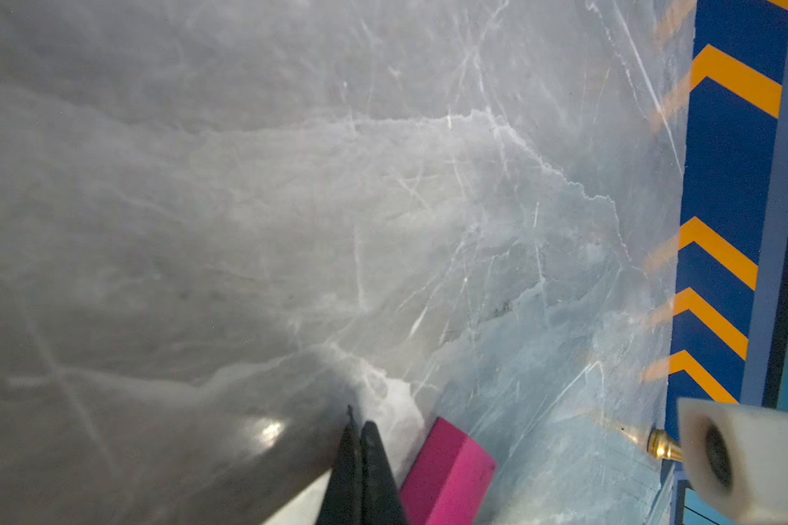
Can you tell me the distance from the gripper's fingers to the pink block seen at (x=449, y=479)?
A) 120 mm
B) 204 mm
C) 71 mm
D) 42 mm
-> D
